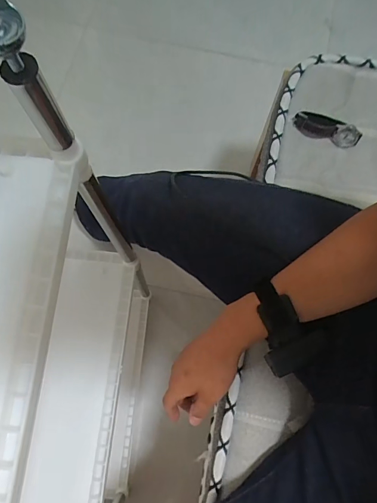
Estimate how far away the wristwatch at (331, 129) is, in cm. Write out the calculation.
Edge pixels: (293, 118), (359, 140)
Actual size ≈ 11.6 cm
Size in the image = sqrt((359 - 293)^2 + (140 - 118)^2) = 70 px
Focal length ≈ 370 px
Distance from the camera = focal length * actual size / size in the image = 370 * 11.6 / 70 = 61.3 cm
